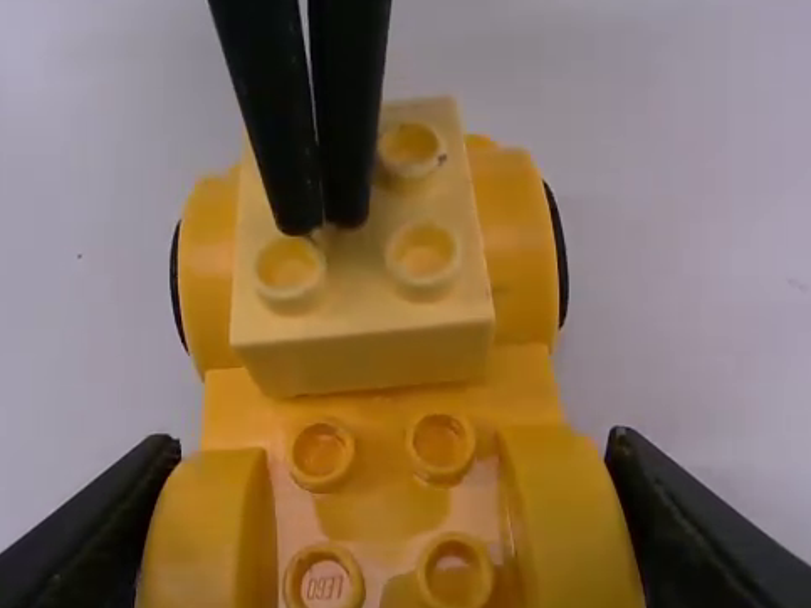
From the end effector fingertips to the small block located at x=363, y=356 it is 2.5cm.
